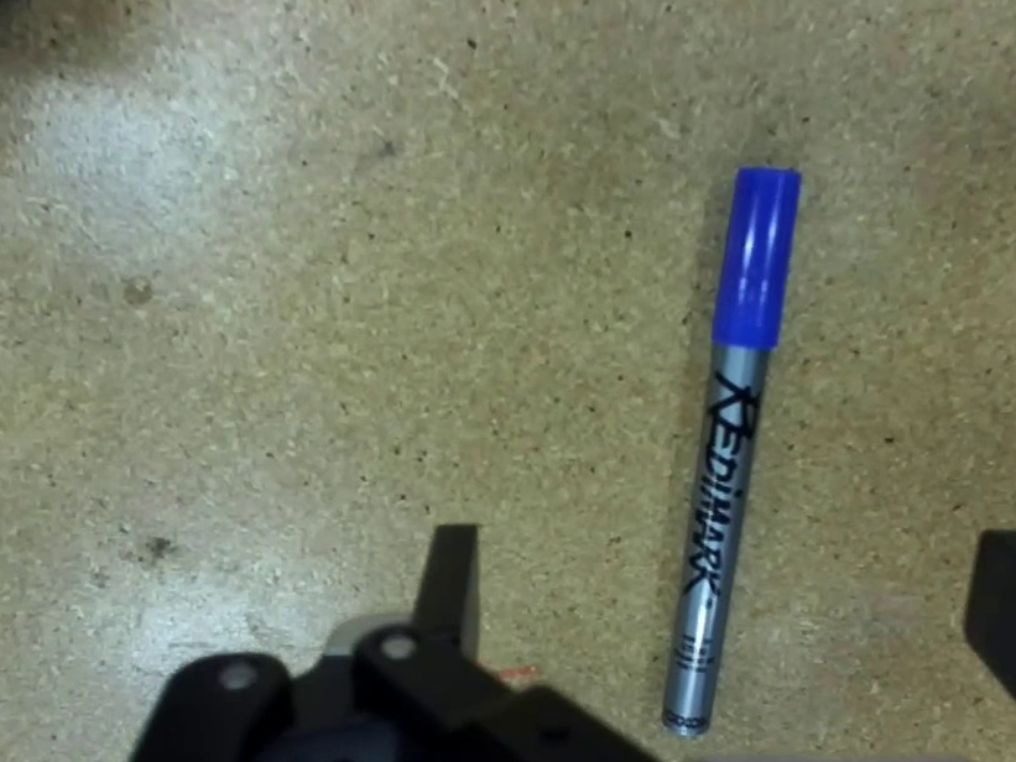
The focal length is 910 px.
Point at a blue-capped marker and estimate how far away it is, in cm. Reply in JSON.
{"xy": [727, 452], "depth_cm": 23.1}
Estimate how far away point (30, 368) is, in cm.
23.0
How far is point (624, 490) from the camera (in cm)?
24.9
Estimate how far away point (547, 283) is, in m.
0.232
